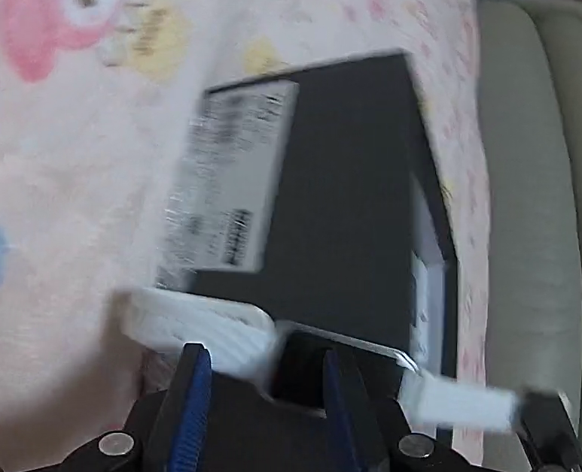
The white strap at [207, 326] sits 134 mm from the camera.
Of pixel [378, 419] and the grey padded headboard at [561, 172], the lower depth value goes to pixel [378, 419].
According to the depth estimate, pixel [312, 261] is 170 mm from the camera.
